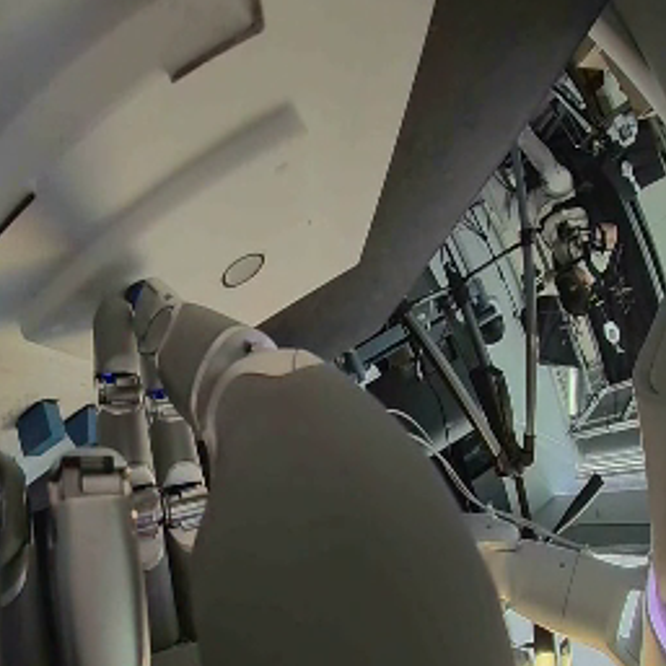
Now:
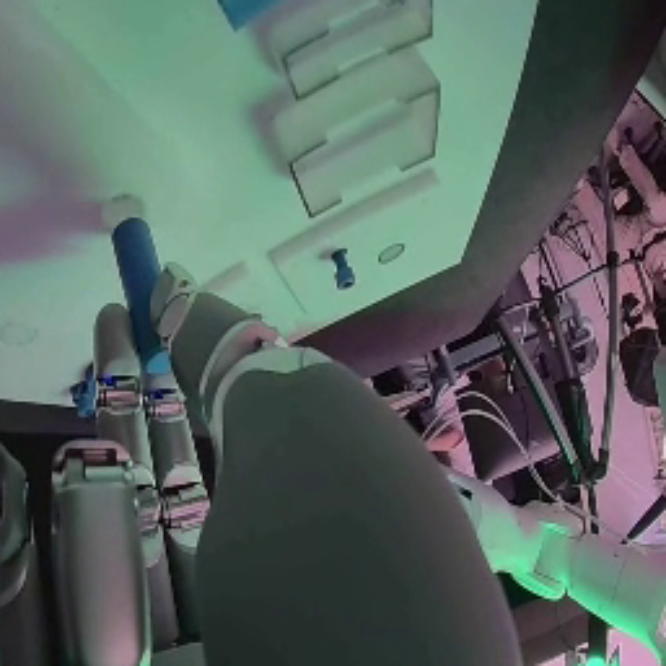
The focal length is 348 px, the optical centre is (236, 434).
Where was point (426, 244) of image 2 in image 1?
[306, 247]
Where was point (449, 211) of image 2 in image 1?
[338, 190]
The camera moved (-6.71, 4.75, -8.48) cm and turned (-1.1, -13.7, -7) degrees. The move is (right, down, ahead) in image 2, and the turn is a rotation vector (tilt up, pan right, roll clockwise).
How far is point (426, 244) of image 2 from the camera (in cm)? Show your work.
Match in image 1: (306, 247)
Lens distortion: too large to triangulate
Estimated depth ≈ 24.6 cm
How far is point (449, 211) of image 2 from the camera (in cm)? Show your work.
Match in image 1: (338, 190)
Lens distortion: too large to triangulate
Estimated depth ≈ 21.0 cm
